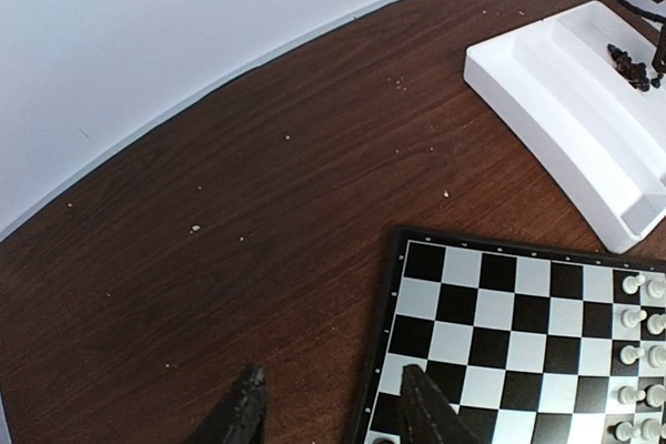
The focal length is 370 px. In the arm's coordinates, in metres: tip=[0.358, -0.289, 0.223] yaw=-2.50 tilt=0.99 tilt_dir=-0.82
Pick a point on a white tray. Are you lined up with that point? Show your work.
White tray: at (602, 135)
Spot straight below the gripper: (374, 390)
Offset right in the image ~ 0.268 m
Offset up in the image ~ 0.225 m
Image right, in the arm's axes = (cos(yaw), sin(yaw)) = (cos(-2.50), sin(-2.50)) = (-0.801, -0.598)
Image up, in the arm's axes = (-sin(yaw), cos(yaw)) = (0.598, -0.801)
Move = offset right * image right + offset up * image up = 0.268 * (-0.801, -0.598) + 0.225 * (0.598, -0.801) = (-0.080, -0.340) m
New position = tip + move = (0.358, -0.289) + (-0.080, -0.340) = (0.278, -0.629) m
Distance to move = sqrt((-0.080)**2 + (-0.340)**2) = 0.349 m
Lined up (within 0.02 m)? 0.349 >= 0.02, so no
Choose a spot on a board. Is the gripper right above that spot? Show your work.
Board: at (513, 326)
Spot straight below the gripper: (374, 390)
Offset right in the image ~ 0.114 m
Offset up in the image ~ 0.041 m
Image right, in the arm's axes = (cos(yaw), sin(yaw)) = (cos(-2.50), sin(-2.50)) = (-0.801, -0.598)
Image up, in the arm's axes = (-sin(yaw), cos(yaw)) = (0.598, -0.801)
Move = offset right * image right + offset up * image up = 0.114 * (-0.801, -0.598) + 0.041 * (0.598, -0.801) = (-0.067, -0.101) m
New position = tip + move = (0.358, -0.289) + (-0.067, -0.101) = (0.291, -0.390) m
Distance to move = sqrt((-0.067)**2 + (-0.101)**2) = 0.121 m
Lined up (within 0.02 m)? 0.121 >= 0.02, so no
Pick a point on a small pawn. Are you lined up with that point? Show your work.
Small pawn: at (632, 283)
Spot straight below the gripper: (374, 390)
Offset right in the image ~ 0.235 m
Offset up in the image ~ 0.058 m
Image right, in the arm's axes = (cos(yaw), sin(yaw)) = (cos(-2.50), sin(-2.50)) = (-0.801, -0.598)
Image up, in the arm's axes = (-sin(yaw), cos(yaw)) = (0.598, -0.801)
Move = offset right * image right + offset up * image up = 0.235 * (-0.801, -0.598) + 0.058 * (0.598, -0.801) = (-0.154, -0.187) m
New position = tip + move = (0.358, -0.289) + (-0.154, -0.187) = (0.204, -0.476) m
Distance to move = sqrt((-0.154)**2 + (-0.187)**2) = 0.242 m
Lined up (within 0.02 m)? 0.242 >= 0.02, so no
